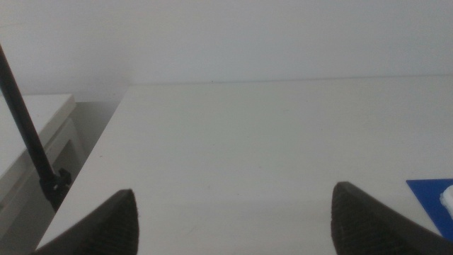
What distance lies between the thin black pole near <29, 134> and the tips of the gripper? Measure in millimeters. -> I'd put it at 430mm.
